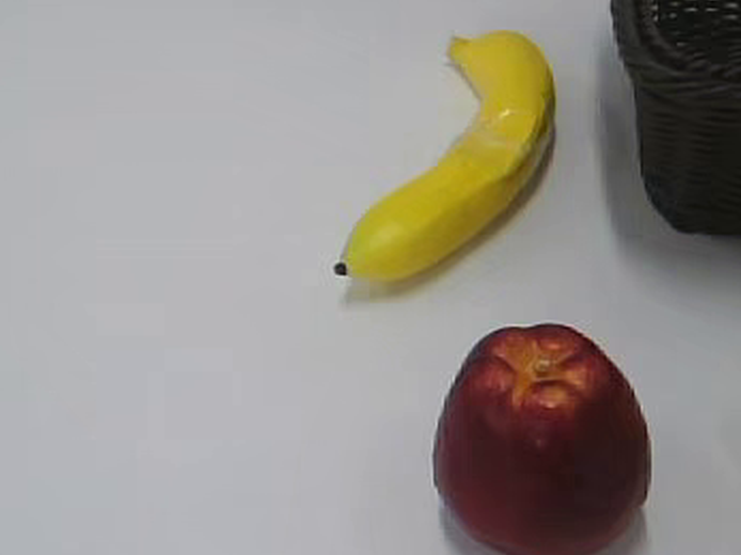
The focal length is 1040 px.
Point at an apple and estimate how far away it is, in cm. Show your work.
Position in the image: (541, 440)
Opposite edges: (434, 445), (650, 445)
Span in pixels = 650 − 434 = 216 px
Physical span ≈ 6.9 cm
Distance = focal length × physical span / span in pixels = 1040 × 6.9 / 216 = 33.2 cm
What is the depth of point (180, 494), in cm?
39.0
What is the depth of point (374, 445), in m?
0.407
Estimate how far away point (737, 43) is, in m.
0.527
